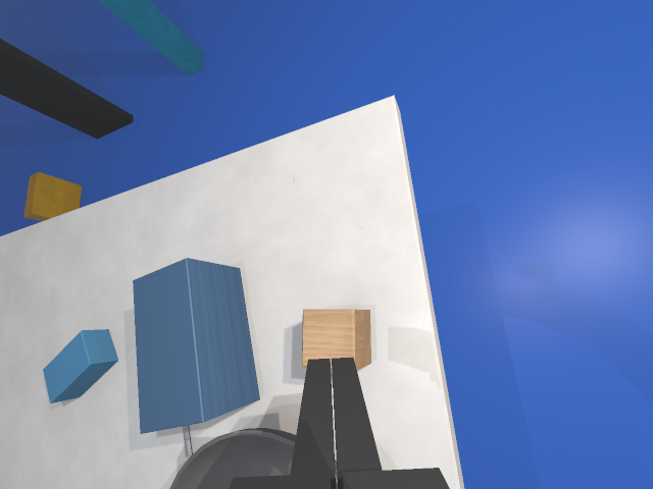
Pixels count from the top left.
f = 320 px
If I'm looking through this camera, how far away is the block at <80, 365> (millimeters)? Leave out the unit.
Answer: 348
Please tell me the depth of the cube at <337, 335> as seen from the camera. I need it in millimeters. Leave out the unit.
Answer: 228
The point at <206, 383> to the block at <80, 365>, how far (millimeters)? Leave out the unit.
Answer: 208
